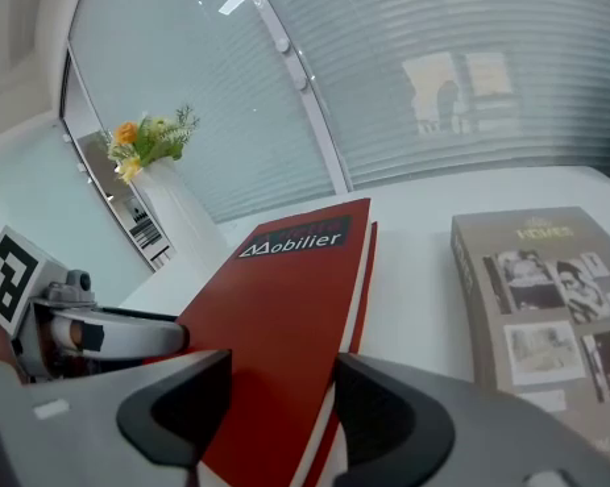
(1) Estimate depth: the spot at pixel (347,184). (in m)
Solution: 0.500 m
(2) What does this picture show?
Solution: A gripper is at a red book on a white surface, with another book and a vase of flowers nearby.
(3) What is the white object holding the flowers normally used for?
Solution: It is a vase, which is normally used to hold and display flowers.
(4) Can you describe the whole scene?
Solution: A red book with the word "Mobilier" on its cover lies on a white surface, with dark gripper fingers at its near end. To its right is a thick grey-brown book titled "HOMES" with photos on the cover, and a white vase of orange, yellow and white flowers stands behind on the left. Glass panels with horizontal blinds fill the background, and another gripper-like device with a black-and-white square marker is at the left edge.
